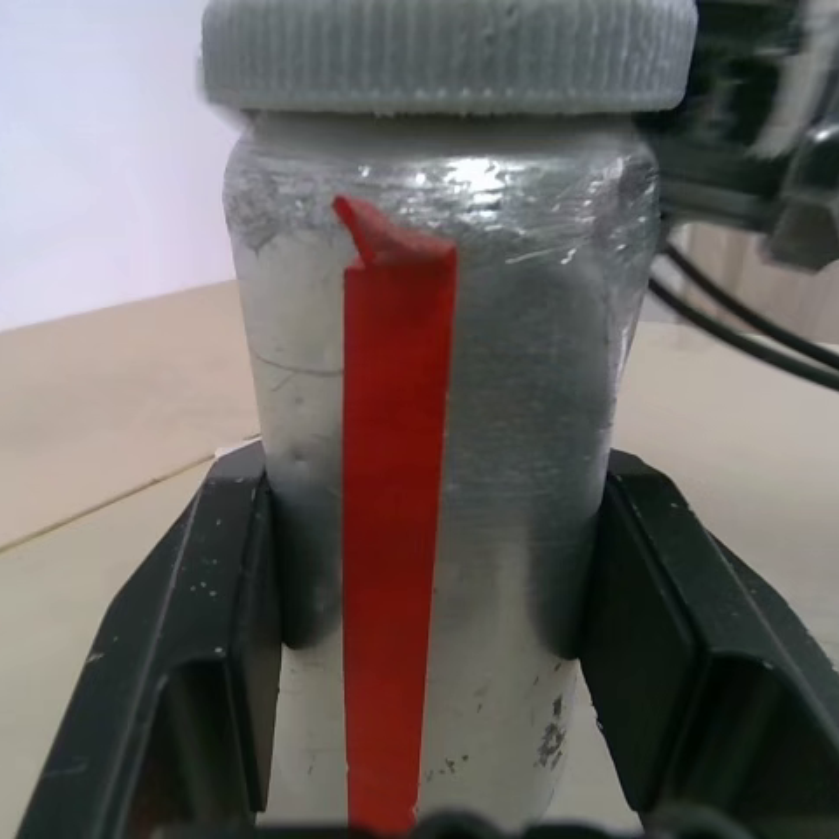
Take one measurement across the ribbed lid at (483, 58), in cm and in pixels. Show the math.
Physical size ≈ 4.5 cm
Edges: (201, 58), (689, 58)
Size in the image = 689 − 201 = 488 px
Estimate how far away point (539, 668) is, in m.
0.081
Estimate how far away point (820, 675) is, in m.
0.060
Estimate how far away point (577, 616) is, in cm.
8.2
